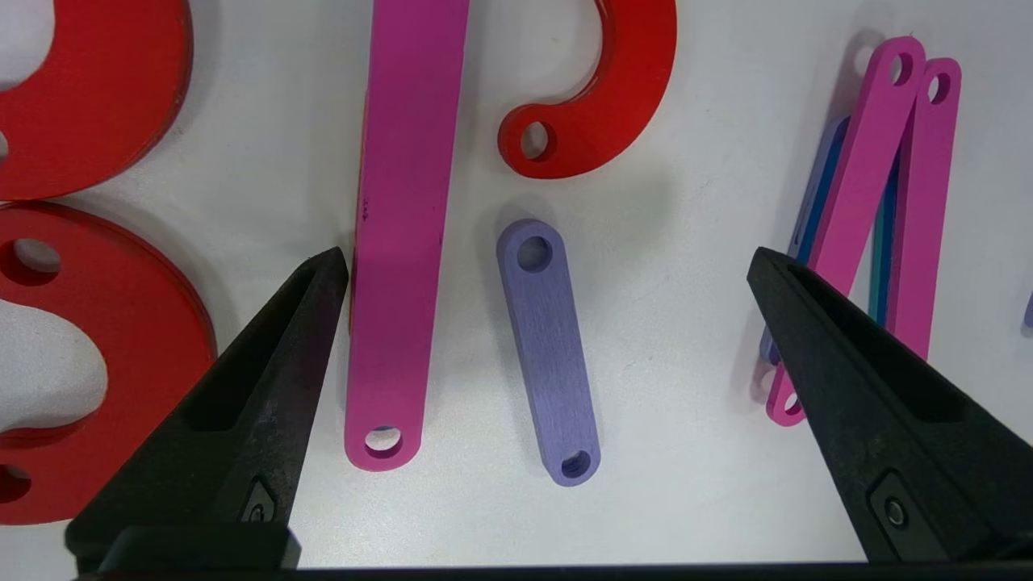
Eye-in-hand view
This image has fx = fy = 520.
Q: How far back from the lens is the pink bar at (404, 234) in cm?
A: That's 12.4 cm.
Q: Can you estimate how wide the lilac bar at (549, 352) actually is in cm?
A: Maybe 1.9 cm.
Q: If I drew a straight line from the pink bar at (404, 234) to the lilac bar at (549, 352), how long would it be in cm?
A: 5.4 cm or so.
